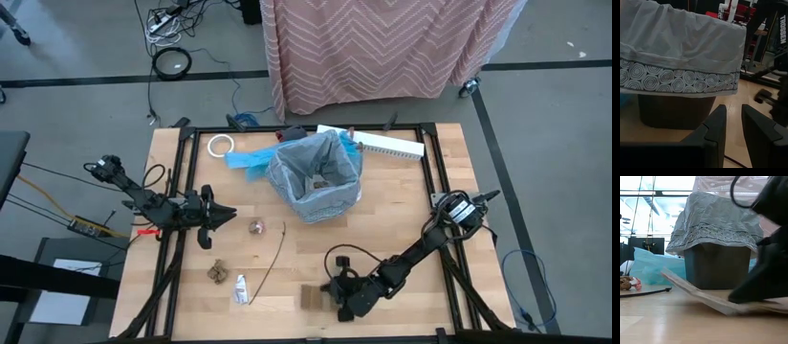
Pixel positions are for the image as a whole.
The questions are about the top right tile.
How much more must the gripper move forward for its fingers to be level with the bin near (676, 110)?
=> 0.172 m
Please report the left/right offset of the bin near (676, 110) from the gripper.
=> Left: 0.102 m
